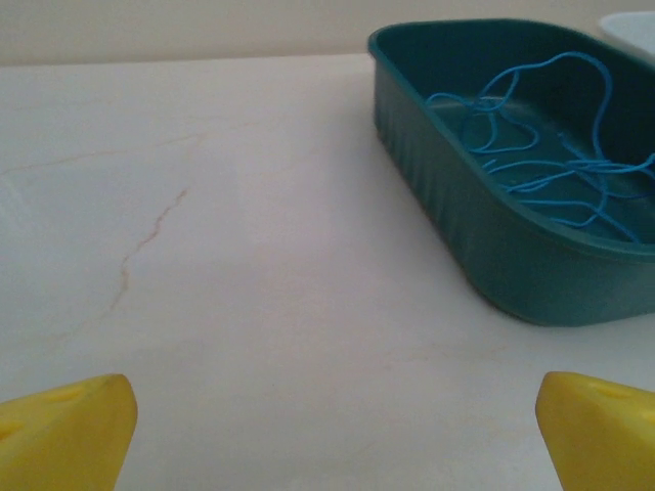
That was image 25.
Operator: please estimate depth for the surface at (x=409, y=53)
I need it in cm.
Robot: around 30.6 centimeters
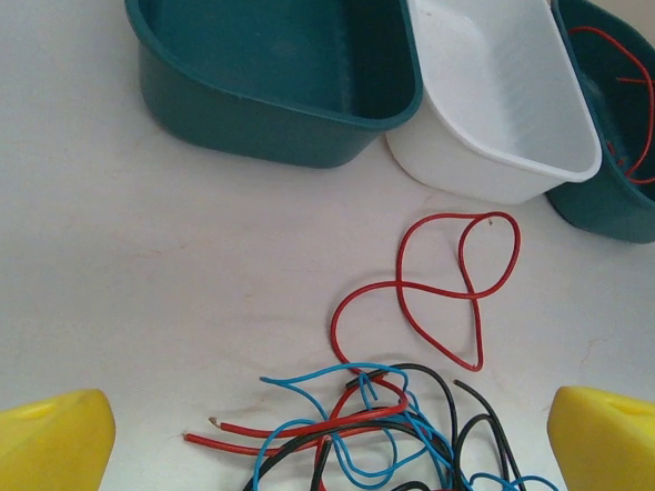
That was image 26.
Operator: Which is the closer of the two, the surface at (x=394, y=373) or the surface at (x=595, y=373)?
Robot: the surface at (x=394, y=373)
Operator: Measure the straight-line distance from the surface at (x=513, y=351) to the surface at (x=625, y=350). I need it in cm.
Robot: around 12.2 centimeters
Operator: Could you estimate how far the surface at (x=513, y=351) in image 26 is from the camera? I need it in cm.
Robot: around 29.5 centimeters
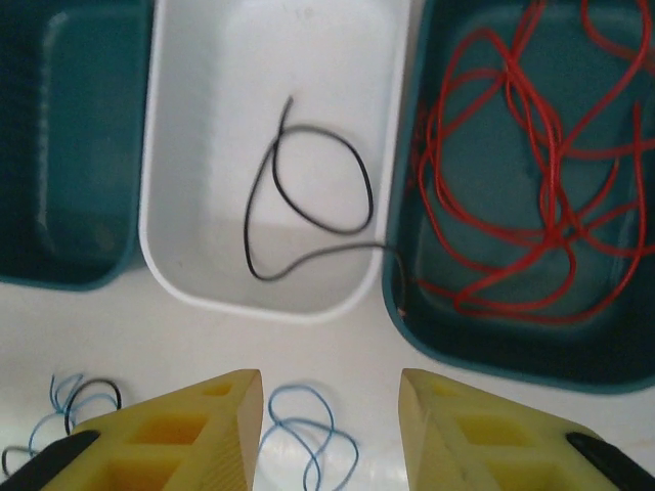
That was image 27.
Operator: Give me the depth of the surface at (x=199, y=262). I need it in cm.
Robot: around 31.5 centimeters
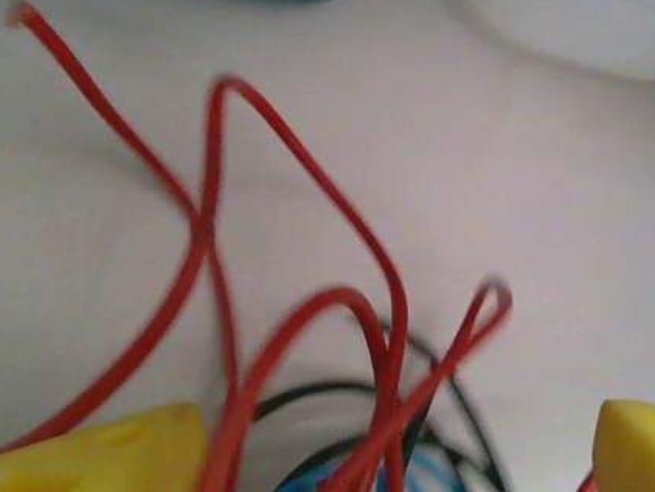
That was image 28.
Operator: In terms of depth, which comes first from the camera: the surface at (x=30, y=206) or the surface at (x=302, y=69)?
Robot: the surface at (x=30, y=206)
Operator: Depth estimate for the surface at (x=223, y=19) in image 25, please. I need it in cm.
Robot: around 39.4 centimeters
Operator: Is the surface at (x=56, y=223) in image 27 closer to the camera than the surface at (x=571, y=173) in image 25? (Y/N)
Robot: N
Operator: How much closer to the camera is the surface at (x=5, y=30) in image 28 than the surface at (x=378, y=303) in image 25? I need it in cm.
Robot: 5.2 centimeters
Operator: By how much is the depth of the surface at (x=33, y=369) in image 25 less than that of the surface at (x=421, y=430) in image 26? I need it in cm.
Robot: 6.1 centimeters
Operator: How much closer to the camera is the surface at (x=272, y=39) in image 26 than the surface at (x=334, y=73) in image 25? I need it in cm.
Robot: 7.5 centimeters
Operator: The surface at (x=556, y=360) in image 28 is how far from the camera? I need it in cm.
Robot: around 20.2 centimeters
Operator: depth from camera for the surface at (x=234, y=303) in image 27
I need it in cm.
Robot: around 26.2 centimeters
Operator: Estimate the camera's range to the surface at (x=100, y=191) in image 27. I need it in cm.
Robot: around 34.9 centimeters
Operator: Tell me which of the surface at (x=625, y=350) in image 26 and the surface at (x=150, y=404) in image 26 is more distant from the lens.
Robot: the surface at (x=625, y=350) in image 26
